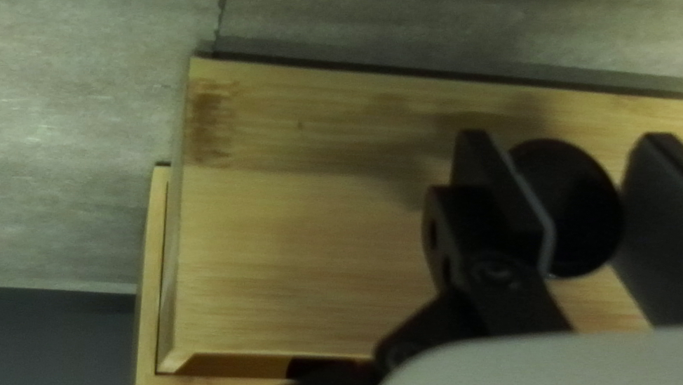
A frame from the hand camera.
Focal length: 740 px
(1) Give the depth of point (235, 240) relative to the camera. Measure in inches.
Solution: Approximately 6.5 in.
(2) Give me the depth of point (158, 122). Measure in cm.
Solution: Roughly 24.5 cm.
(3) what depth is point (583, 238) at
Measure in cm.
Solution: 16.1 cm or so.
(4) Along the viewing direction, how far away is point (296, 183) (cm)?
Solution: 17.3 cm or so.
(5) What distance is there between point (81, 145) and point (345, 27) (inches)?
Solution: Just about 5.1 in.
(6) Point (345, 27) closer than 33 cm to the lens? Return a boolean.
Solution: True
